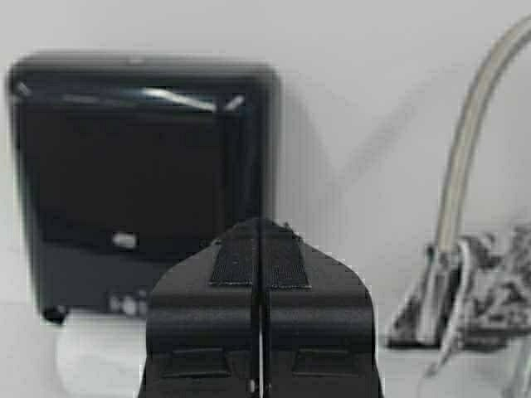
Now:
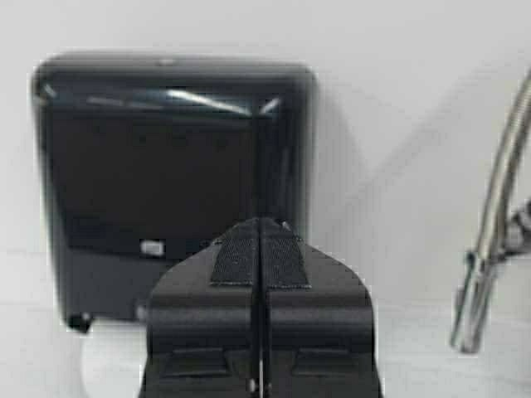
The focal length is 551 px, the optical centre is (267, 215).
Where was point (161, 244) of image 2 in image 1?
[134, 237]
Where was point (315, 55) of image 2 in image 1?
[282, 57]
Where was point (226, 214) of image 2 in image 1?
[196, 208]
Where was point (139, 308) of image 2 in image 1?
[113, 301]
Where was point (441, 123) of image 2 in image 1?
[402, 122]
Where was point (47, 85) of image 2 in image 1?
[21, 85]
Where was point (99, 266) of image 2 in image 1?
[73, 260]
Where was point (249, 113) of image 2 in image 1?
[216, 112]
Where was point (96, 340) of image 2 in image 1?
[70, 333]
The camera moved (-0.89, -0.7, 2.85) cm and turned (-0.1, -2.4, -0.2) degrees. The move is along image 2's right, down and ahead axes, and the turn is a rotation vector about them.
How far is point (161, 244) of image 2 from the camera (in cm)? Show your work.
Same point in image 1: (134, 237)
Lens distortion: small
With the camera's turn undone = (134, 237) rotated by (0.1, 2.4, 0.2) degrees = (158, 235)
Disparity in y = 235 − 244 = -9 px, too small to triangulate
Estimated depth ≈ 60.0 cm
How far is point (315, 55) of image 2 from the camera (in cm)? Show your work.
Same point in image 1: (282, 57)
Lens distortion: small
With the camera's turn undone = (282, 57) rotated by (0.1, 2.4, 0.2) degrees = (306, 56)
Disparity in x = 306 − 315 = -9 px, too small to triangulate
Estimated depth ≈ 66.6 cm
